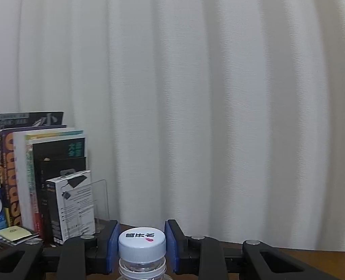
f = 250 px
* **deeper of point (x=59, y=33) and the cap located at (x=141, y=245):** Point (x=59, y=33).
* **more distant: point (x=119, y=238) or point (x=96, y=109):** Point (x=96, y=109).
* **point (x=41, y=4) camera range:** 0.72m.
* **point (x=250, y=28) camera range:** 0.50m.
